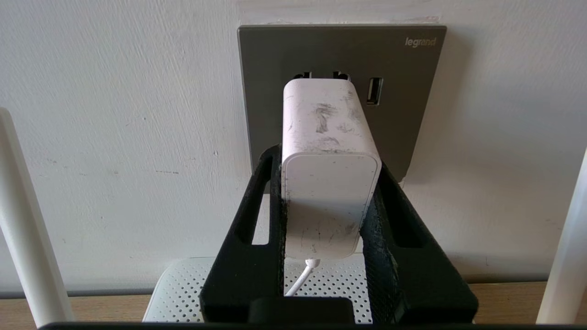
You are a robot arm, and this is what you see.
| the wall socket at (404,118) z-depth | 14.6 centimetres |
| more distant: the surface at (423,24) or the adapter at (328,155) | the surface at (423,24) |
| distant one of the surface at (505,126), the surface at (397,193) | the surface at (505,126) |
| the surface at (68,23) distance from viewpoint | 13.0 centimetres |
